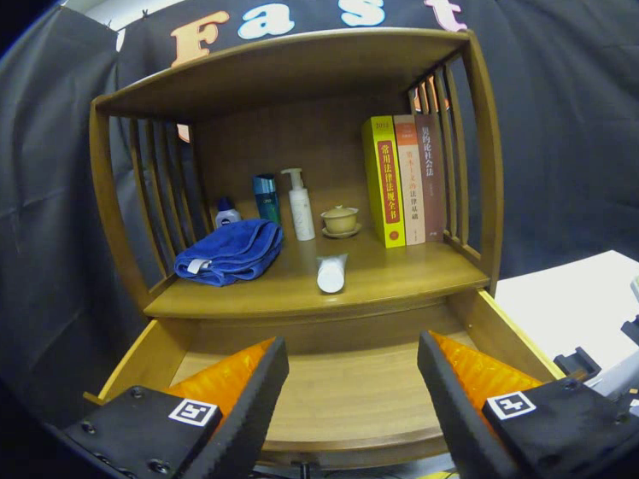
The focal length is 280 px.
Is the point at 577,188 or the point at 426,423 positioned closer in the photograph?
the point at 426,423

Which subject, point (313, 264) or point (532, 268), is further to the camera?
point (532, 268)

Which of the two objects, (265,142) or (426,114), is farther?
(265,142)

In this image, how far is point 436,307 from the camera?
19.34 inches

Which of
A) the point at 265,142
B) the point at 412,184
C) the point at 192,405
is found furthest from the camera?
the point at 265,142

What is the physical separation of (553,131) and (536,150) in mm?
122

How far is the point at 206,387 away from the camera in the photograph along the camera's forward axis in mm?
93

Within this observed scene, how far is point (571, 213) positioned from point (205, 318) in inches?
41.40

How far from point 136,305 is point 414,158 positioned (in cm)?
56.2

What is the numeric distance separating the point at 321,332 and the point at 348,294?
16.6 centimetres

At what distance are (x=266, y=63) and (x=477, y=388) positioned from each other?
17.64 inches

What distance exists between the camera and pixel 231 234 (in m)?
0.51

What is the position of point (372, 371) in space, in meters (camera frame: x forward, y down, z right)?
(0.376, 0.232, 0.074)

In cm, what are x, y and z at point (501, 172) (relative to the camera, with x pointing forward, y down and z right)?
(28.7, -9.7, 22.4)

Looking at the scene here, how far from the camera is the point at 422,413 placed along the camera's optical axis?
27.3 cm

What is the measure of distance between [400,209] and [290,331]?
1.101ft

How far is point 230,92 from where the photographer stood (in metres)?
0.43

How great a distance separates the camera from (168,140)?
516mm

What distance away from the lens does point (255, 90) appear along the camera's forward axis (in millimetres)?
444

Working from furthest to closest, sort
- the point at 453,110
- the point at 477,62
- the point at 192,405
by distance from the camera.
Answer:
1. the point at 453,110
2. the point at 477,62
3. the point at 192,405

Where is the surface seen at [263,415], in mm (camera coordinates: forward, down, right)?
(93, 84, -26)

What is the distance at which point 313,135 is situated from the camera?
0.61 metres

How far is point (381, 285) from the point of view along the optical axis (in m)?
0.38
